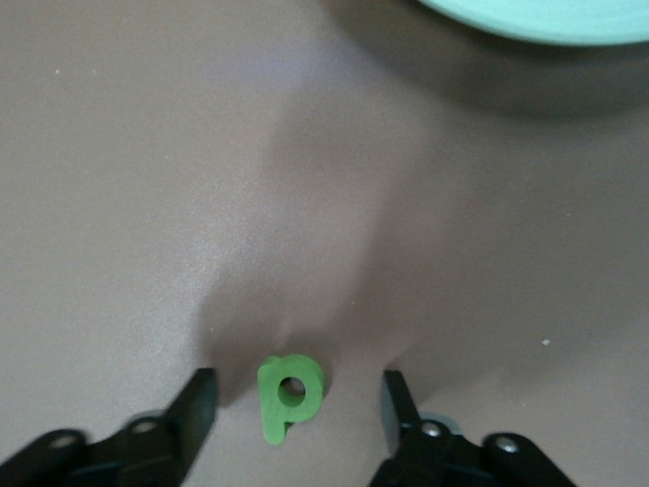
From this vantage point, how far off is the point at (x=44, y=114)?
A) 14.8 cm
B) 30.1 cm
A
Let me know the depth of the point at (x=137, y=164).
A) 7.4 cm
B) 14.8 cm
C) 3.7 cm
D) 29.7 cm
B
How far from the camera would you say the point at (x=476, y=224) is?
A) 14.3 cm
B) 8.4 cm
A
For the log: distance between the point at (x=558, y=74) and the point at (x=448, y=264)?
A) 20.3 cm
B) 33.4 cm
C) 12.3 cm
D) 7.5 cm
D
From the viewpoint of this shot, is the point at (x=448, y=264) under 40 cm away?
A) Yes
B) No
A
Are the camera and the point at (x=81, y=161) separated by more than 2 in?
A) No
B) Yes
B
